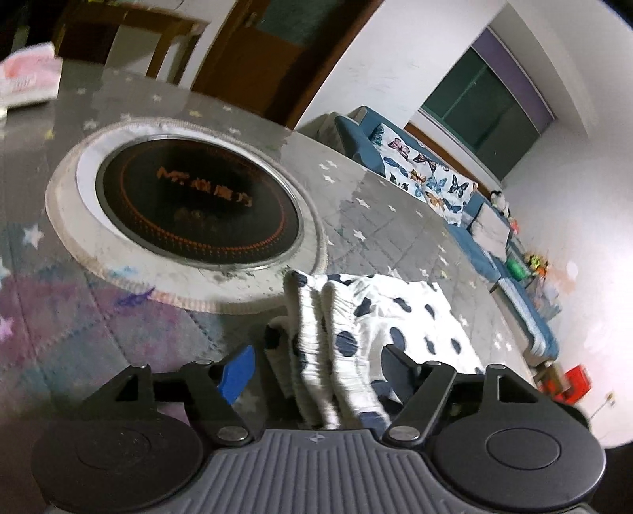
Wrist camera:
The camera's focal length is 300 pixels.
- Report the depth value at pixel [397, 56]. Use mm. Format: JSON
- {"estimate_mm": 1680}
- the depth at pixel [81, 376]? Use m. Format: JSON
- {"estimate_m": 0.114}
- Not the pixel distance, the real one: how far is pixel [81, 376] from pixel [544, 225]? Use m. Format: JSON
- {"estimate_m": 3.765}
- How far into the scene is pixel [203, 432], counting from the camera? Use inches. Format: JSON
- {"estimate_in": 2.4}
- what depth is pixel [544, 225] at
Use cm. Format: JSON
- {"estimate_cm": 261.7}
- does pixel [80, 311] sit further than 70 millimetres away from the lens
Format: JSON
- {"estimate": true}
